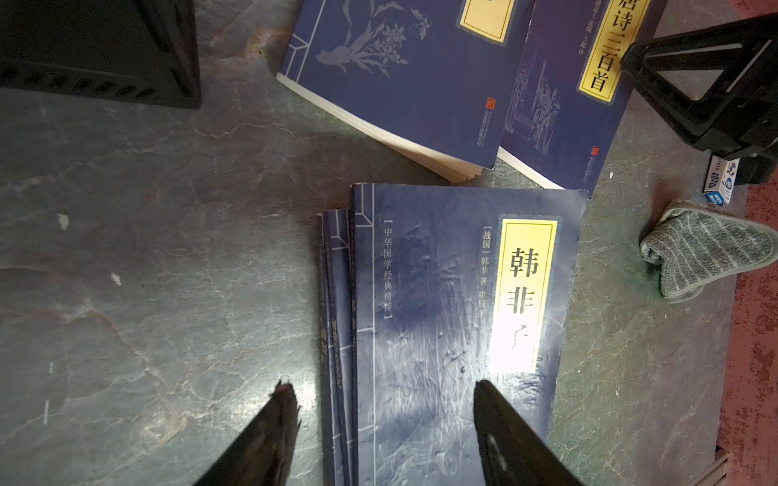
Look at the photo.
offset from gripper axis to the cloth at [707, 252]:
right by 0.376 metres; down by 0.067 metres
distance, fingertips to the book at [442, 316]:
0.068 metres
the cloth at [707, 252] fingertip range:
0.439 metres
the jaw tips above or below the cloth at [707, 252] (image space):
below
